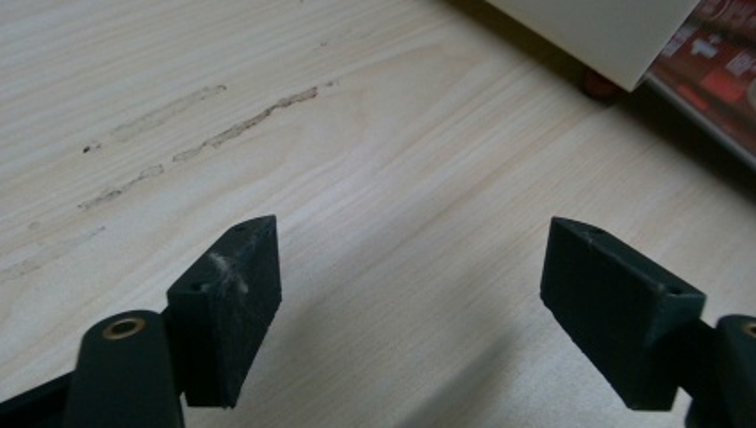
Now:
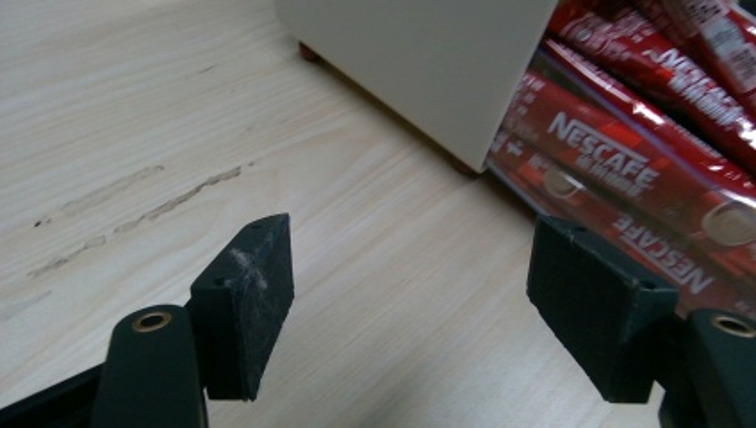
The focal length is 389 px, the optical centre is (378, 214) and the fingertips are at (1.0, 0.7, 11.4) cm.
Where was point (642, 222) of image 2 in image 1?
out of view
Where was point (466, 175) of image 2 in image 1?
[598, 100]
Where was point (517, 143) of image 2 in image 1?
[711, 39]
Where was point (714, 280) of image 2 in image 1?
out of view
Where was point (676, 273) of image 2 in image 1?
out of view
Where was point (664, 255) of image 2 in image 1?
out of view
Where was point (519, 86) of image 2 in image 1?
out of view
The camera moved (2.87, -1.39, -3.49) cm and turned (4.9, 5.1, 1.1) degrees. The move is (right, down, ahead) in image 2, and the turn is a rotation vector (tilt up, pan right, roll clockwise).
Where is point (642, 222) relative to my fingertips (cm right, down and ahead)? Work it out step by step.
Same point in image 1: out of view, so can't triangulate
Estimated depth ≈ 13.8 cm
Right of the camera = (x - centre x) × depth / focal length = (642 - 378) × 13.8 / 389 = 9.4 cm
Down from the camera = (y - centre y) × depth / focal length = (222 - 214) × 13.8 / 389 = 0.3 cm
Offset = (right, down, depth) - fingertips = (9.4, 0.3, 13.8) - (1.0, 0.7, 11.4) = (8.4, -0.4, 2.4) cm
Between the fingers? no
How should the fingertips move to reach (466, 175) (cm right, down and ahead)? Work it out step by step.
Same point in image 1: (598, 100)
Lens distortion: small
Without the rotation = (598, 100) rotated by (-4.9, -5.1, -1.1) degrees = (549, 136)
Shift in x = 549 - 466 = 83 px
Pixels from centre = 549 - 378 = 171 px
Depth = (focal length × move right - pixels from centre × move ahead) / shift = (389 × 2.87 - 171 × (-3.49)) / 83 = (1116.43 - (-596.79)) / 83 = 1713.22 / 83 = 20.6 cm
Right of the camera = (x - centre x) × depth / focal length = (466 - 378) × 20.6 / 389 = 4.7 cm
Down from the camera = (y - centre y) × depth / focal length = (175 - 214) × 20.6 / 389 = -2.1 cm
Offset = (right, down, depth) - fingertips = (4.7, -2.1, 20.6) - (1.0, 0.7, 11.4) = (3.7, -2.8, 9.2) cm
Between the fingers? no
